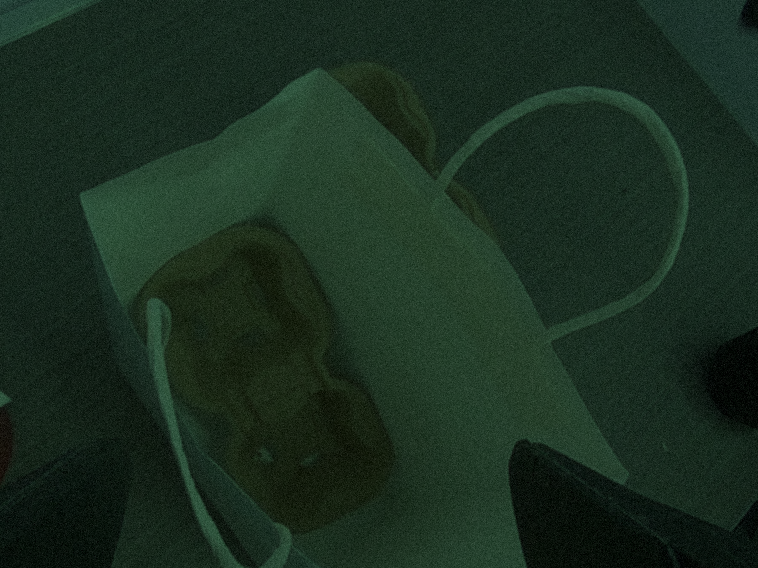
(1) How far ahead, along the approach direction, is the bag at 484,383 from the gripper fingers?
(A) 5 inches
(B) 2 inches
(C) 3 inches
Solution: (A) 5 inches
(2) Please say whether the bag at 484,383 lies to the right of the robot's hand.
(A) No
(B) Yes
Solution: (B) Yes
